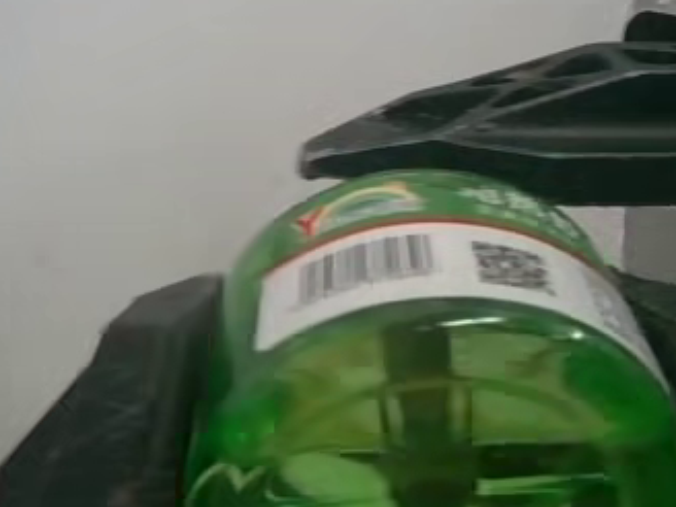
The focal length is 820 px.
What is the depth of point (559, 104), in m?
0.105
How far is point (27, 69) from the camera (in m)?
0.189
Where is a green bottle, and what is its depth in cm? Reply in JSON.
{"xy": [437, 462], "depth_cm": 7.0}
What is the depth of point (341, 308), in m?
0.067
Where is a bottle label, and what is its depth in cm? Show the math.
Location: (392, 260)
Endpoints: (265, 276), (625, 302)
Span in the image = sqrt((625 - 265)^2 + (302 - 276)^2) = 361 px
True span: about 3.3 cm
Depth = focal length * true span / span in the image = 820 * 3.3 / 361 = 7.5 cm
